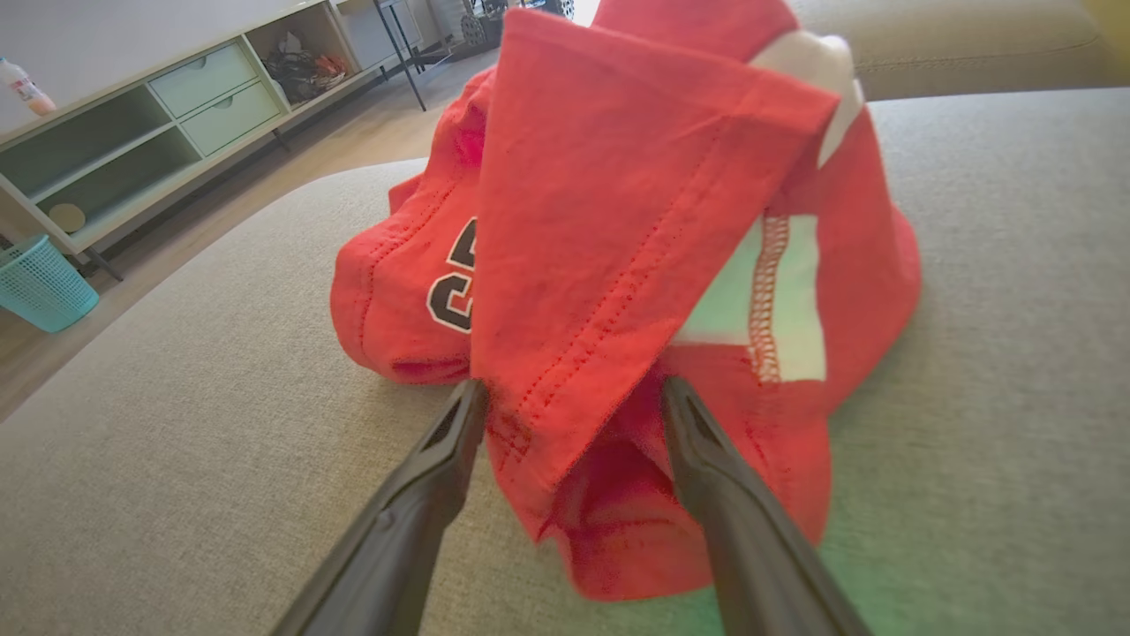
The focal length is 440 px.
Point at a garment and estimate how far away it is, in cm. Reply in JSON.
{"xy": [645, 217], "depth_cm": 9.9}
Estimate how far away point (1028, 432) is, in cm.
10.2
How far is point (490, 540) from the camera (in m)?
0.12
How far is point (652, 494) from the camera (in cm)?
10.8
